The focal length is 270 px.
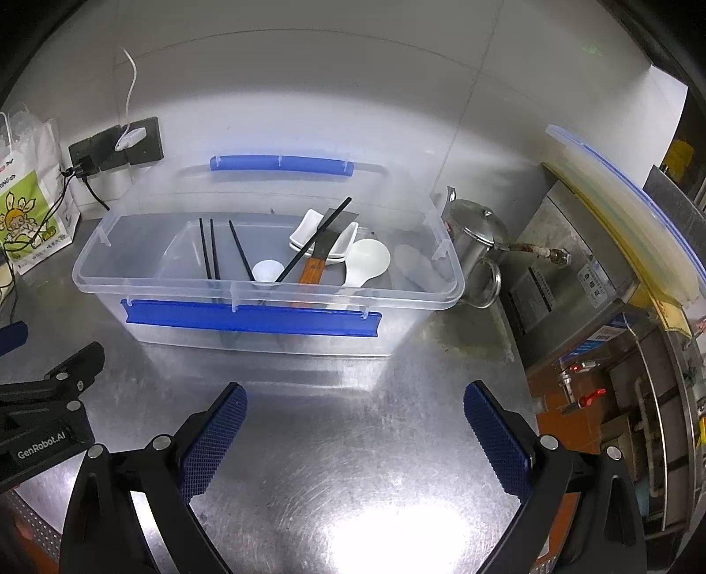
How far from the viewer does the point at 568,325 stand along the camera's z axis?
0.343 meters

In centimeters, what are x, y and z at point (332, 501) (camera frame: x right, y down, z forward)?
(-2.1, 20.8, 23.6)

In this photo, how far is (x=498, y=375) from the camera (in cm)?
37.0

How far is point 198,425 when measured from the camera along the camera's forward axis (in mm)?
70

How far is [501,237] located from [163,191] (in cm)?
60.3

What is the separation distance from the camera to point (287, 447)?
26.3 cm

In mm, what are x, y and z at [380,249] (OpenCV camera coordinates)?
(48, -96, 436)

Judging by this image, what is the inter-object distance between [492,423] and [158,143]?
0.566m

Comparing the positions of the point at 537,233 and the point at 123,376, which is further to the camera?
the point at 537,233

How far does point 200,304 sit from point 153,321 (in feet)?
0.171

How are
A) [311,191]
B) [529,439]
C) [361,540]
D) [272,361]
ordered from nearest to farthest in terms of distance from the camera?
1. [529,439]
2. [361,540]
3. [272,361]
4. [311,191]

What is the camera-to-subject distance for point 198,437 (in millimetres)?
65

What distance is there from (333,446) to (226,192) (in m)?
0.449

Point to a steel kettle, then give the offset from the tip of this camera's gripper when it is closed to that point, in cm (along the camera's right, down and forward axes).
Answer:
[477,247], offset (17.4, -12.0, 21.2)

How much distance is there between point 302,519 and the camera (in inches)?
8.59

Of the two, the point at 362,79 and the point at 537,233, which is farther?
the point at 537,233

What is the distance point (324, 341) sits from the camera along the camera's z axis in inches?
11.90

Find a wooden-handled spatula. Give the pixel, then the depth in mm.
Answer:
(318, 261), 358 mm

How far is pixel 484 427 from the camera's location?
8.5 centimetres
